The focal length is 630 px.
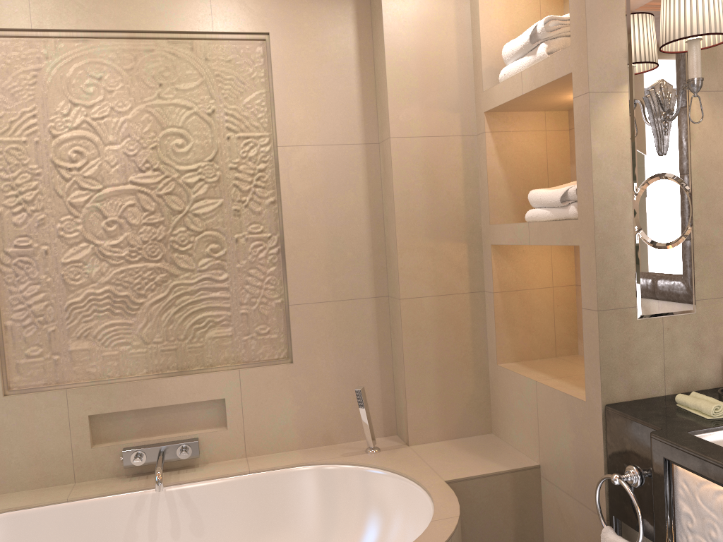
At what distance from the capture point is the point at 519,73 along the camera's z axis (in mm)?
2186

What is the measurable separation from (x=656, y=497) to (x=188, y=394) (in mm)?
1671

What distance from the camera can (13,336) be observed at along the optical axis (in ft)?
7.60

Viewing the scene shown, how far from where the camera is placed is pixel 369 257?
2.62 metres

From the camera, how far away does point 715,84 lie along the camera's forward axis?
1922mm

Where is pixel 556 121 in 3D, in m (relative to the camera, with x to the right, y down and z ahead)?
(0.79, -0.61, 2.55)

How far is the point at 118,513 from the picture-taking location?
7.36ft

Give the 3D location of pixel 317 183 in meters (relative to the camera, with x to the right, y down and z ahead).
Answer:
(-0.18, -0.36, 2.55)

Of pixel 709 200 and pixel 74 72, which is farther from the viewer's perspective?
pixel 74 72

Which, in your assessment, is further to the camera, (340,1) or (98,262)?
(340,1)

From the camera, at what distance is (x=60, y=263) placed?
2347 millimetres

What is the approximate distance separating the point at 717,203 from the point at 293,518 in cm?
183

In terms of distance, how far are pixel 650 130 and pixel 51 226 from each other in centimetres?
209

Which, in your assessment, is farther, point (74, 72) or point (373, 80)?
point (373, 80)

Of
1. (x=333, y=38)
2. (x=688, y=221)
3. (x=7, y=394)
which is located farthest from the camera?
(x=333, y=38)

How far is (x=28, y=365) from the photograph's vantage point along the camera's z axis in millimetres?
2333

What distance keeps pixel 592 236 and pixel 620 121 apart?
0.35 metres

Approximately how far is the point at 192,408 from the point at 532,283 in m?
1.46

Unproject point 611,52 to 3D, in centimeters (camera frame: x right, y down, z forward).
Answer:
(73, -64, 183)

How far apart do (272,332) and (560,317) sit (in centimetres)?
119

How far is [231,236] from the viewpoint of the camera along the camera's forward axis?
8.20 feet

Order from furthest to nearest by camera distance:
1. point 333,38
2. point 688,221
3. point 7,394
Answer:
point 333,38 > point 7,394 > point 688,221

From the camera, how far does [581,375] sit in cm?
228
